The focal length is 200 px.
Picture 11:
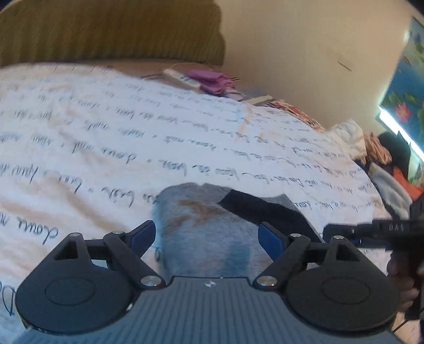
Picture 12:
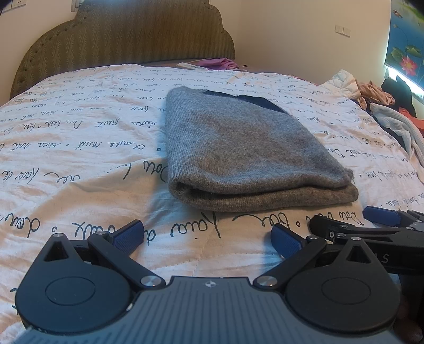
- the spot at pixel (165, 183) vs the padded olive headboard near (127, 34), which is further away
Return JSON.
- {"estimate": "padded olive headboard near (127, 34)"}
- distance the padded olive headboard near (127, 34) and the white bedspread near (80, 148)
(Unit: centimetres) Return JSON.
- {"estimate_cm": 109.5}
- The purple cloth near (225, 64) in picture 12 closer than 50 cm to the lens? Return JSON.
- {"estimate": false}
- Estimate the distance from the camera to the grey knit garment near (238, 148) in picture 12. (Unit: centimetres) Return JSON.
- {"estimate_cm": 19.5}
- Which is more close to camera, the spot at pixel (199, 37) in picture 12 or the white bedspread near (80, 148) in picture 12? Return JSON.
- {"estimate": "white bedspread near (80, 148) in picture 12"}
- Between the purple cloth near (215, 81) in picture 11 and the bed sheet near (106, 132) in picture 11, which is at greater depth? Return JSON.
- {"estimate": "purple cloth"}
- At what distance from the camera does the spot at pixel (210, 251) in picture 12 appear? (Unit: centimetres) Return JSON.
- {"estimate_cm": 13.0}
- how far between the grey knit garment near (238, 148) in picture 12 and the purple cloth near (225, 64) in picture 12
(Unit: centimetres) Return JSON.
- {"estimate_cm": 98.1}
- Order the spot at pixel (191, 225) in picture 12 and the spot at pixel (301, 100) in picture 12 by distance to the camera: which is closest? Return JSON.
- {"estimate": "spot at pixel (191, 225) in picture 12"}
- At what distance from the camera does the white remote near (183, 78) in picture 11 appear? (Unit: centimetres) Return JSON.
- {"estimate_cm": 74.4}
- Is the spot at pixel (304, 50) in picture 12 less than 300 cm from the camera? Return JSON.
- {"estimate": true}
